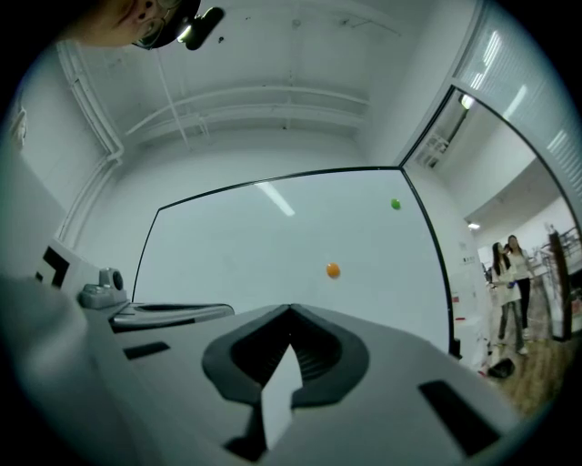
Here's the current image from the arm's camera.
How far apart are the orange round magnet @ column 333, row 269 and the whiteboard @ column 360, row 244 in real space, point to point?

It comes to 9.6 cm.

